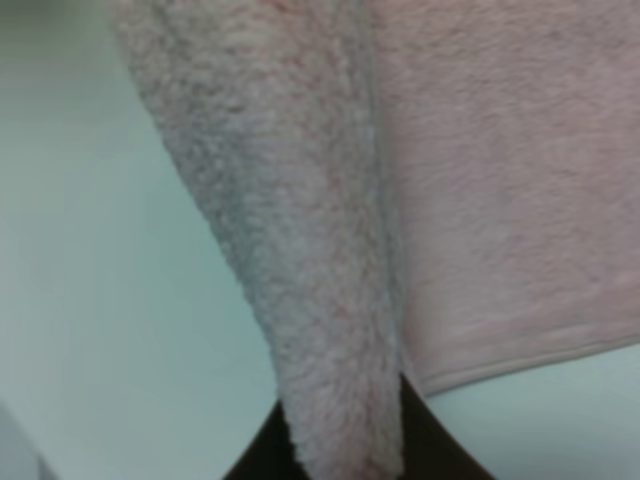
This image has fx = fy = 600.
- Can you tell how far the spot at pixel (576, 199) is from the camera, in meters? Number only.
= 0.194
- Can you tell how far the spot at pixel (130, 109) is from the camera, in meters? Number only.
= 0.199
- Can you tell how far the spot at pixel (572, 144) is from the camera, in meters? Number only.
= 0.190
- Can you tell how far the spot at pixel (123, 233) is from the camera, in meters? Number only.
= 0.207
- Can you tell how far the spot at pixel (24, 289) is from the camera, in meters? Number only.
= 0.213
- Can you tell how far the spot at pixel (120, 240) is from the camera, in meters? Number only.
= 0.207
